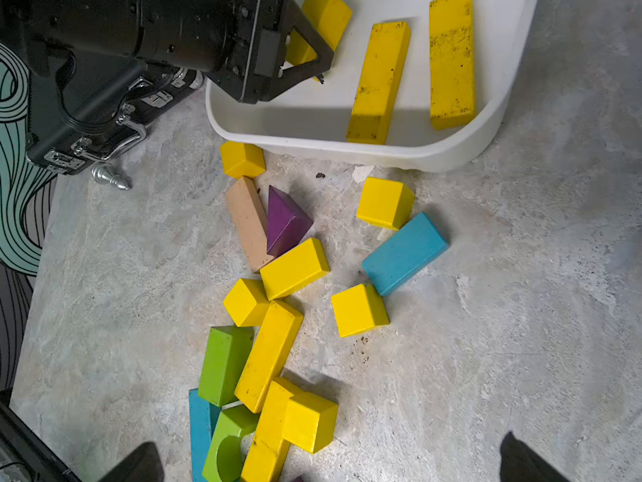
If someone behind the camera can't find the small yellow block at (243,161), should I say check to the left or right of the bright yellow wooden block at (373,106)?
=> left
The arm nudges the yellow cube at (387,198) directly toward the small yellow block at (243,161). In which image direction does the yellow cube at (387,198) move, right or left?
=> left
